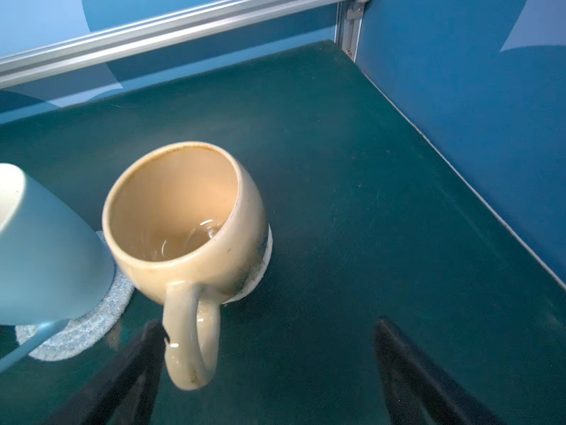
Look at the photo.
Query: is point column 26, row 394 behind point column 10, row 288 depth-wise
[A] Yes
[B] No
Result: A
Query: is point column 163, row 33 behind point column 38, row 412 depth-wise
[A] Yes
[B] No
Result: A
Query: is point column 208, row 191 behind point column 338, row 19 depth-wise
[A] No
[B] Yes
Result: A
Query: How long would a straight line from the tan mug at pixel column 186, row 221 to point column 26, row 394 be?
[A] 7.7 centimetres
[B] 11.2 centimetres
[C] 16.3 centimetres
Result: C
